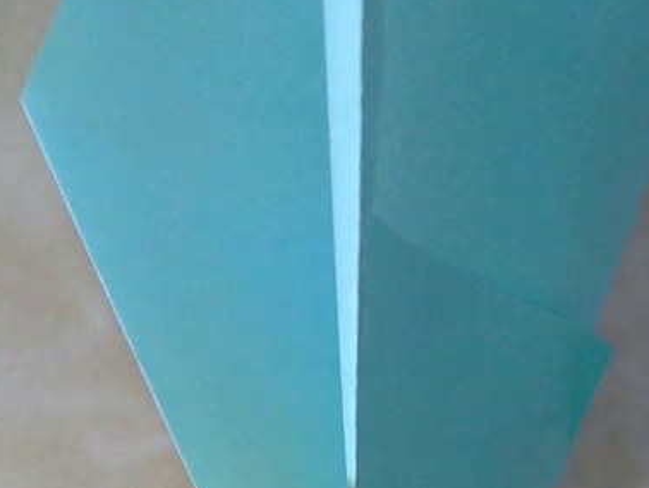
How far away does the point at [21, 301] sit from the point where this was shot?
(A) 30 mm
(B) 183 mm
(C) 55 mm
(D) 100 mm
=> D
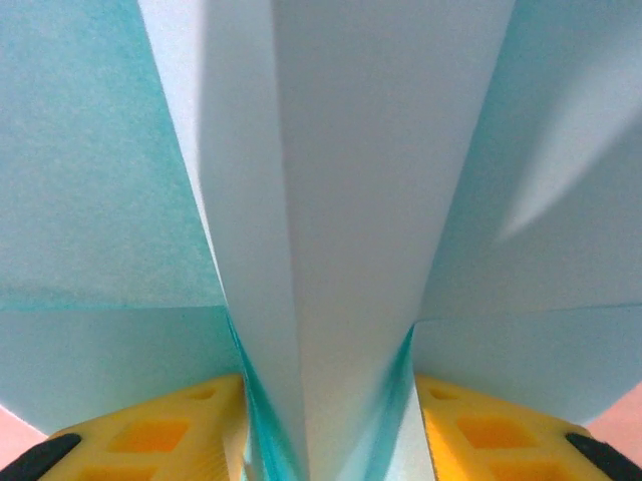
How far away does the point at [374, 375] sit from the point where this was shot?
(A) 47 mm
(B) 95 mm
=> B
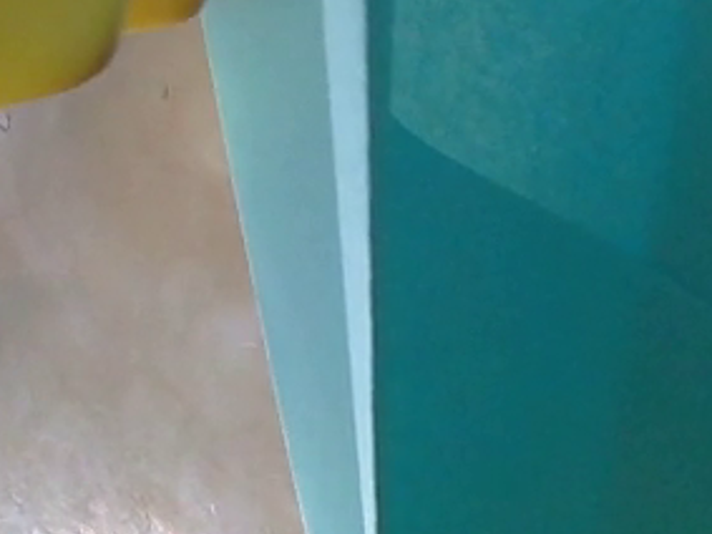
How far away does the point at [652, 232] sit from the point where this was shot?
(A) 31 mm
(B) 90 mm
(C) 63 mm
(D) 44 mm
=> B
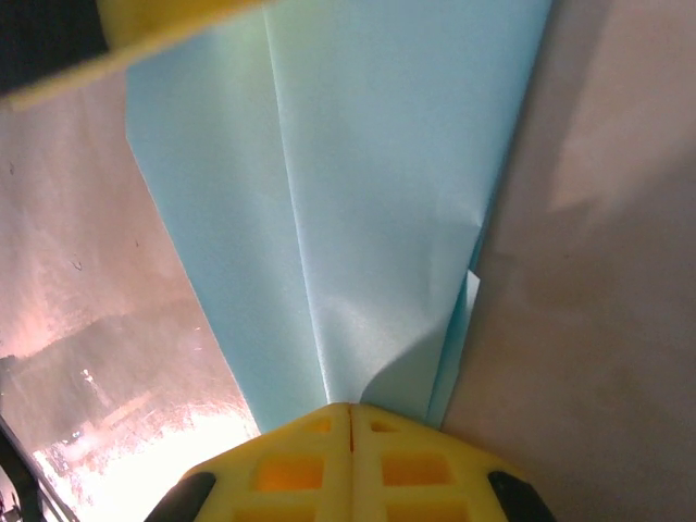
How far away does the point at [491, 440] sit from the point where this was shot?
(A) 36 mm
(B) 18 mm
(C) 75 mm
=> C
